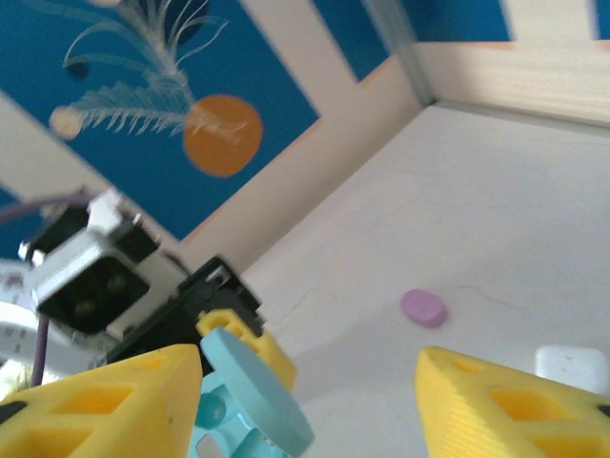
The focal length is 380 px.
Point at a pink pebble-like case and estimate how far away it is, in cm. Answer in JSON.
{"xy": [422, 305], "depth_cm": 49.0}
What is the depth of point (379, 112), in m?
0.860
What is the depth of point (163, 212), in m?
0.769
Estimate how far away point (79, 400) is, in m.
0.068
